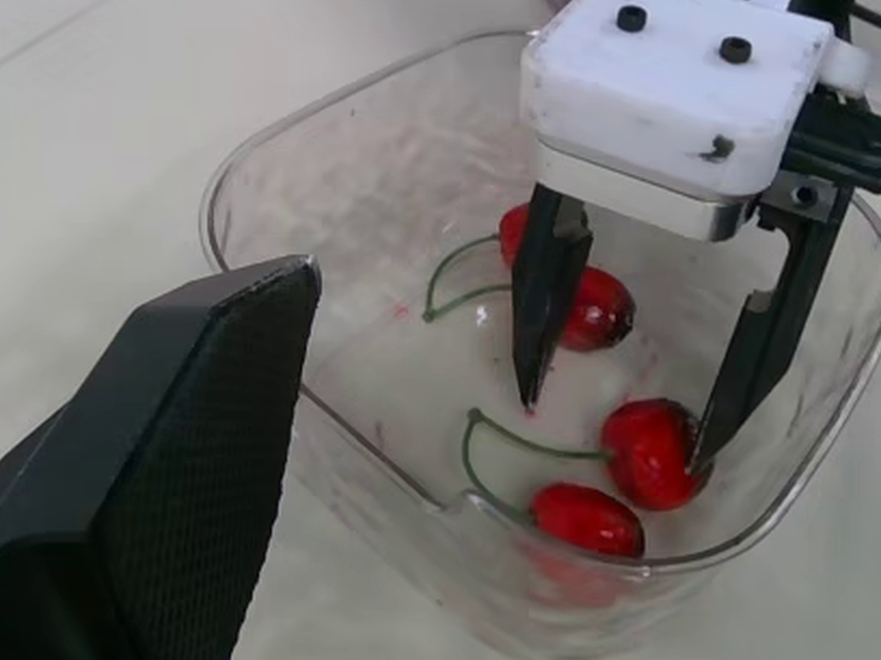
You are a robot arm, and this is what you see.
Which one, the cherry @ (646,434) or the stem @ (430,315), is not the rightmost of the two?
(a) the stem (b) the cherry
(a) the stem
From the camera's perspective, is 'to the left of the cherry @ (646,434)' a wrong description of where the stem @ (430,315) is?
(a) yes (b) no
(b) no
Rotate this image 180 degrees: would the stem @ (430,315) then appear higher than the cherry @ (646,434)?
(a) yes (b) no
(b) no
